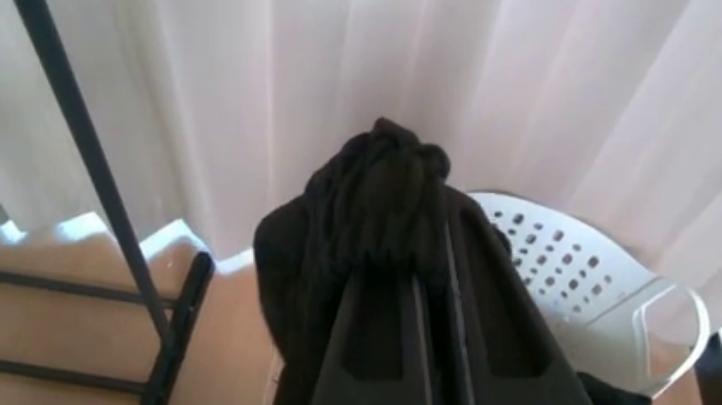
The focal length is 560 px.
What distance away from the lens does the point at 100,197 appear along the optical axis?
0.67 meters

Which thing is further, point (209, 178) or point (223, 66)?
point (209, 178)

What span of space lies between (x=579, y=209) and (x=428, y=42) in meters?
0.38

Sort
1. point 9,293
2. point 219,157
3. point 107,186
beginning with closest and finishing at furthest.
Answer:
point 107,186
point 219,157
point 9,293

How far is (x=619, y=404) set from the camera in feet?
2.23

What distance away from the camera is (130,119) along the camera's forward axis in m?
0.92

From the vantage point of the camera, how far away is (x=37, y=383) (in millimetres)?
978

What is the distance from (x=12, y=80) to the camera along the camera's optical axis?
87.9 cm

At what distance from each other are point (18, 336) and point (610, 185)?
105.5cm

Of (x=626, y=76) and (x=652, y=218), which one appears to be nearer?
(x=626, y=76)

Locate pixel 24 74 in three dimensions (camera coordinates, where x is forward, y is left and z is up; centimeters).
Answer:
(88.1, 51.4, 19.5)

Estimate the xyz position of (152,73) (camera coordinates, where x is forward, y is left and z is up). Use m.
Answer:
(0.818, 0.296, 0.184)

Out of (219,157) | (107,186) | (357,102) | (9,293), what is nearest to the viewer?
(107,186)

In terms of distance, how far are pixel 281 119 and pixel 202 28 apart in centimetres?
20.1

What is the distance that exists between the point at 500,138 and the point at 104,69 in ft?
1.91

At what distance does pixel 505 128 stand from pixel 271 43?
345mm

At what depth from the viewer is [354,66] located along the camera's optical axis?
71.4cm

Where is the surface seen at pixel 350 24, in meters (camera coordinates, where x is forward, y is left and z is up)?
(0.661, 0.011, 0.205)

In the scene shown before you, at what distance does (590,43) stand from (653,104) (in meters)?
0.13

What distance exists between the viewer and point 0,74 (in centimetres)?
86.7

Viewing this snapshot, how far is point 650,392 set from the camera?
704 mm

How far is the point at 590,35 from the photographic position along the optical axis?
641 millimetres

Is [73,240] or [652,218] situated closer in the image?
[652,218]
